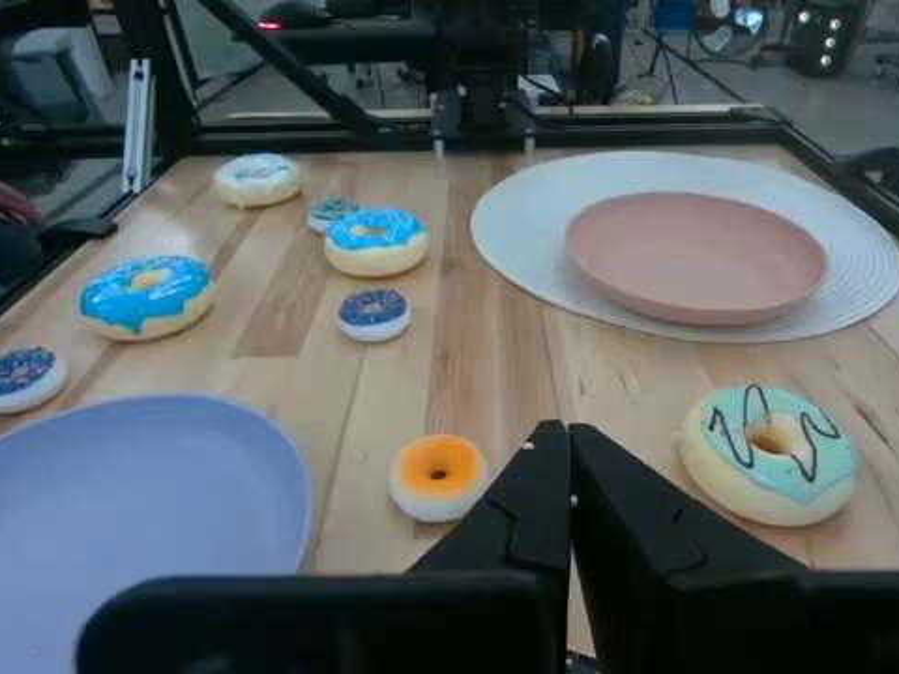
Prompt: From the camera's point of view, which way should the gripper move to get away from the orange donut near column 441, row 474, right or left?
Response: right

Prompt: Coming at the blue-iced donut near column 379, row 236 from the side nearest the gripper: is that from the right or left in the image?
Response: right

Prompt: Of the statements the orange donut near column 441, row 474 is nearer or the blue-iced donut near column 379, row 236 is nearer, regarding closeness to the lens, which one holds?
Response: the orange donut is nearer

